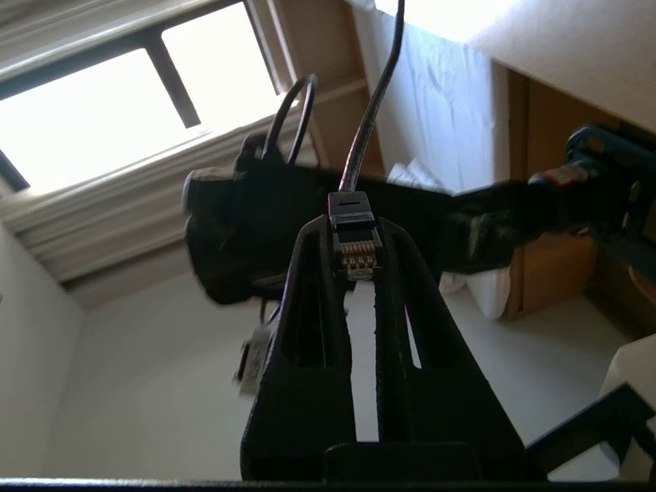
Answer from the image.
1. Find the distance between the spot at pixel x=37, y=211 and the spot at pixel x=41, y=424.
A) 3.8 ft
B) 7.0 ft
A
2. How much farther into the scene does the spot at pixel x=145, y=237 lie than the spot at pixel x=41, y=424?
A) 3.1 ft
B) 7.9 ft
C) 4.9 ft
D) 1.9 ft
D
3. What's the camera's distance to the spot at pixel x=1, y=51?
A) 6.6 ft
B) 13.3 ft
A
4. Which one is closer up, the spot at pixel x=100, y=315 or the spot at pixel x=37, y=211?
A) the spot at pixel x=37, y=211
B) the spot at pixel x=100, y=315
A
5. How far is the spot at pixel x=222, y=42 from me, looking through this camera?
A) 61.3 ft
B) 31.0 ft
C) 7.9 ft
D) 15.6 ft
C
6. Is the spot at pixel x=62, y=106 nearer than 5 ft to the camera or not?
A) Yes
B) No
B
7. Roughly how far is the spot at pixel x=145, y=237 from the spot at pixel x=62, y=106 in the actual scene?
A) 1.7 ft
B) 2.8 ft
B
